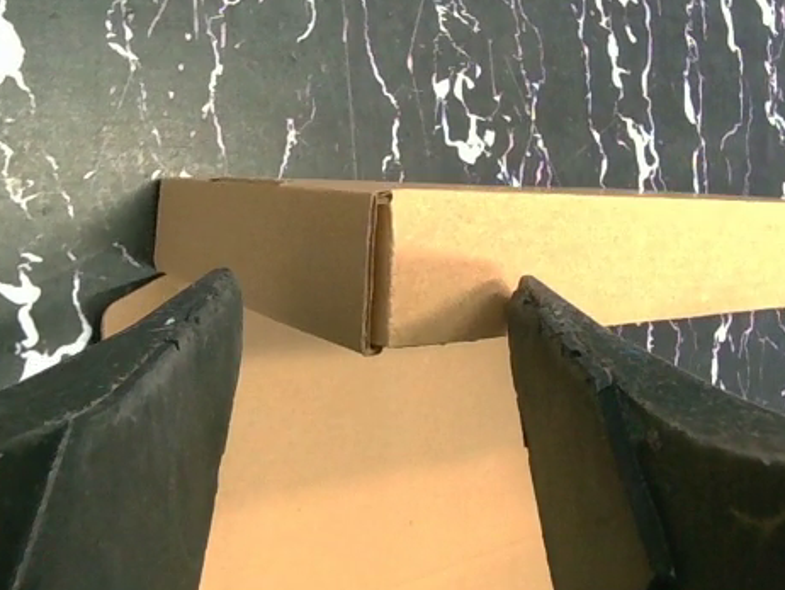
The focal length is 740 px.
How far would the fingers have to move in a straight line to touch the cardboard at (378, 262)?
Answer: 0.012 m
